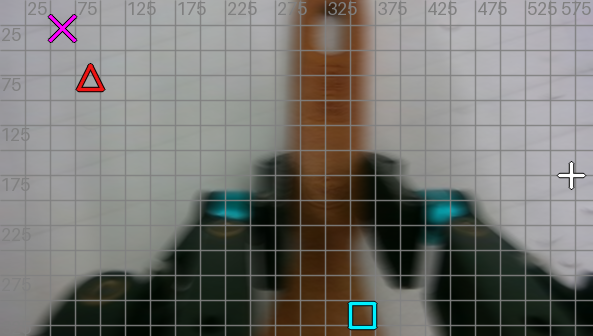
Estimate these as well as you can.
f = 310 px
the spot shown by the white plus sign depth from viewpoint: 104 millimetres
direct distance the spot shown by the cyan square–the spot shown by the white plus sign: 88 millimetres
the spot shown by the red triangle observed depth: 115 millimetres
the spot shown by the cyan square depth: 85 millimetres
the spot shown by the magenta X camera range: 118 millimetres
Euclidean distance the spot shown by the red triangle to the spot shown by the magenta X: 24 millimetres
